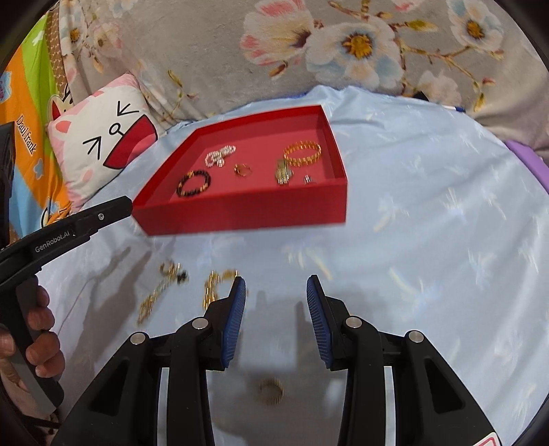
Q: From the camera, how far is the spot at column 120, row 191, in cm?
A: Approx. 37.6 centimeters.
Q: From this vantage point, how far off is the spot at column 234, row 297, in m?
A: Approx. 0.100 meters.
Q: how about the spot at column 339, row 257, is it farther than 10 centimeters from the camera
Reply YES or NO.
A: YES.
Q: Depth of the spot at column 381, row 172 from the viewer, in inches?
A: Approx. 9.3 inches.
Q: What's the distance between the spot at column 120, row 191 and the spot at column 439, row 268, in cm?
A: Approx. 55.3 centimeters.
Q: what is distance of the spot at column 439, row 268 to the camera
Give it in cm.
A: Approx. 13.9 centimeters.
